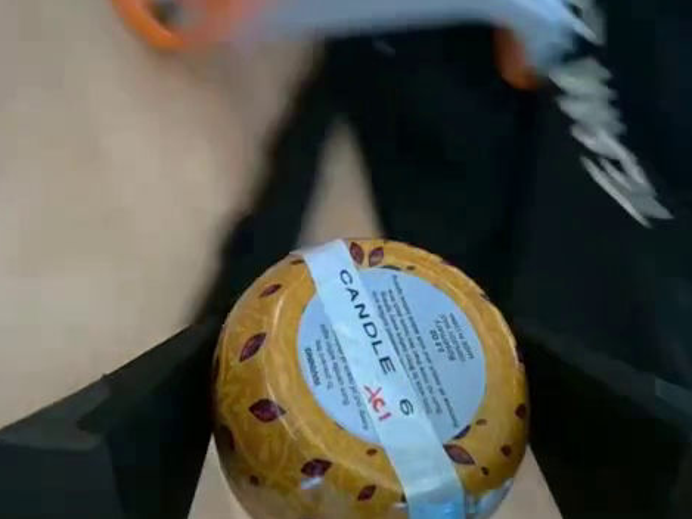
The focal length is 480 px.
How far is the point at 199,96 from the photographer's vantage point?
212mm

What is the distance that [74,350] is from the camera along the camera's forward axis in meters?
0.159

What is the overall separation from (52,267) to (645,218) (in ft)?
1.032

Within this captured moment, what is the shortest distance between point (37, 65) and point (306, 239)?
0.423 feet

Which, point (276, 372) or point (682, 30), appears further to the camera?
point (682, 30)

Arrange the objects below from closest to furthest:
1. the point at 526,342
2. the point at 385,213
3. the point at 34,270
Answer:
1. the point at 526,342
2. the point at 34,270
3. the point at 385,213

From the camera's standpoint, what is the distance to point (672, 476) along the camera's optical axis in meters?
0.063

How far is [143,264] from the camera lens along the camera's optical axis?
18.0cm

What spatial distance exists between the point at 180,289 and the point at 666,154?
308 mm

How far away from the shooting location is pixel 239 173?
21.4 cm

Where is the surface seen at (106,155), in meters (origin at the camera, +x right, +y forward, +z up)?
(-0.094, 0.181, 0.041)

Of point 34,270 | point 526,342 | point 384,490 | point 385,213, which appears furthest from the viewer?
point 385,213

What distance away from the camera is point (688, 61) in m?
0.307

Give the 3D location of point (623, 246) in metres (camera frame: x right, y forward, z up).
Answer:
(0.161, 0.282, 0.007)

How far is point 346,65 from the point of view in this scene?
26.7 centimetres

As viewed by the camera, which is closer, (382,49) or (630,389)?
(630,389)

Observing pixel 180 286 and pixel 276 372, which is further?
pixel 180 286

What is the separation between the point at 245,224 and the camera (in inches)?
8.23

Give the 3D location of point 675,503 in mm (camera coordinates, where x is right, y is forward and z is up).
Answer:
(42, 62, -31)

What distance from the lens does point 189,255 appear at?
19.1 centimetres

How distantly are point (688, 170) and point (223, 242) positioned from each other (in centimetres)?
29.2

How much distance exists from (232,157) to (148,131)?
37 millimetres

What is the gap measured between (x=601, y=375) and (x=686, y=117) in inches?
12.09
